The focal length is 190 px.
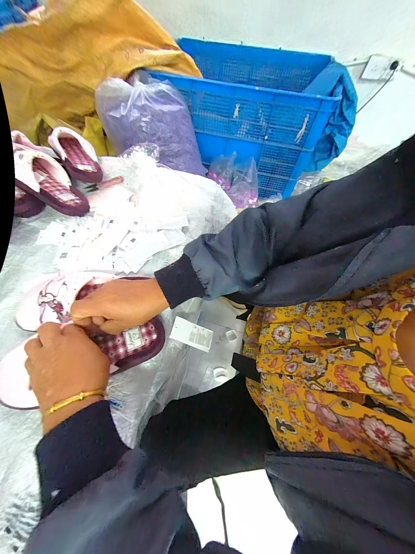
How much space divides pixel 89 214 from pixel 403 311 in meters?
0.566

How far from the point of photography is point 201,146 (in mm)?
1093

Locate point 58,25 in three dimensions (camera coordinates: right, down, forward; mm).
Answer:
(-593, -1001, 769)

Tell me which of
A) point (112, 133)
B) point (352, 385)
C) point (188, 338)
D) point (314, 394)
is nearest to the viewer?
point (352, 385)

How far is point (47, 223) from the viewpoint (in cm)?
45.1

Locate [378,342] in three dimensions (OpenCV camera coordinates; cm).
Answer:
(11.9, 4.6, 13.4)

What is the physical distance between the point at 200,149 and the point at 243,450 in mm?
1311

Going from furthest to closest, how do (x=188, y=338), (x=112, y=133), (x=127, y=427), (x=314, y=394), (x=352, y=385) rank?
(x=112, y=133)
(x=188, y=338)
(x=127, y=427)
(x=314, y=394)
(x=352, y=385)

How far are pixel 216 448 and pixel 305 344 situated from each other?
284 mm

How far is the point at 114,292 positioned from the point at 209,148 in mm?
1130

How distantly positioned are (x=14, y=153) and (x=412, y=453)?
0.685 meters

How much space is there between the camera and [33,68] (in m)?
0.856

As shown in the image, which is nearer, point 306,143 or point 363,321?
point 363,321

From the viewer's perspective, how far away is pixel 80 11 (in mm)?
725

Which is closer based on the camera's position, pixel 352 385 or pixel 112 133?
pixel 352 385

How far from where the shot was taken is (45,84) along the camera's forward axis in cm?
84.9

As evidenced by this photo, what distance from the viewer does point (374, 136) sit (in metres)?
1.307

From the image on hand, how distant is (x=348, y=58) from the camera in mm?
1065

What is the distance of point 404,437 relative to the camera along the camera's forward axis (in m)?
0.113

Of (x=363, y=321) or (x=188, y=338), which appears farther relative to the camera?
(x=188, y=338)

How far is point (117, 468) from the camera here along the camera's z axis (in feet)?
0.557

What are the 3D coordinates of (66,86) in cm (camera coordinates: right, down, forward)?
(-61.3, -82.6, 84.0)

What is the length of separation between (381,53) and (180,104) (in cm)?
119.0
